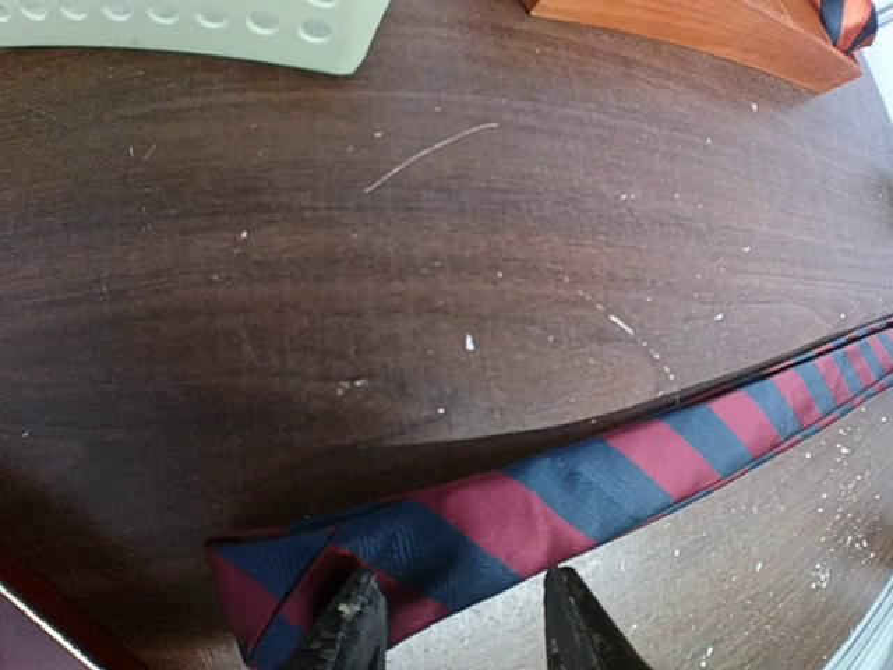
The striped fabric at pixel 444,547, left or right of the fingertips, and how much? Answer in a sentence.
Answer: In the left-right direction, the striped fabric at pixel 444,547 is displaced from the claw by 0.6 cm to the left.
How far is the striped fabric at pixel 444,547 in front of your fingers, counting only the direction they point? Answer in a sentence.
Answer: In the gripper's forward direction, the gap from the tips to the striped fabric at pixel 444,547 measures 2.4 cm.
